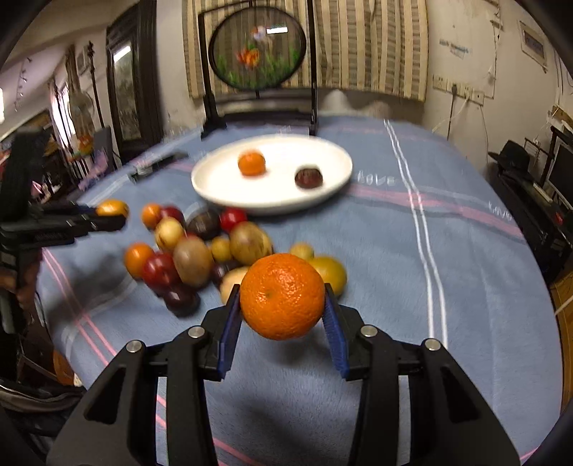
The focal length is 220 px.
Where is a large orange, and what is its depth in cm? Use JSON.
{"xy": [281, 287], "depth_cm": 9.6}
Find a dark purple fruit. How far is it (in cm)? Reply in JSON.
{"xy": [307, 178], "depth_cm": 30.4}
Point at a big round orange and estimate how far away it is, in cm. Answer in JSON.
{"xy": [138, 253], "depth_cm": 19.9}
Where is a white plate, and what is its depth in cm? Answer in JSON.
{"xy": [217, 180], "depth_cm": 35.7}
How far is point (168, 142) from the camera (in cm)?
58.9
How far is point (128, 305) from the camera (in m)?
0.18
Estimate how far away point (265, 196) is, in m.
0.31
